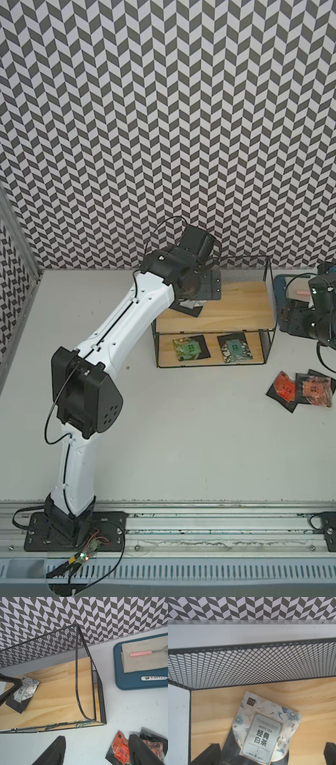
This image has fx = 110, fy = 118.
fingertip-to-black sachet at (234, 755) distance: 7 centimeters
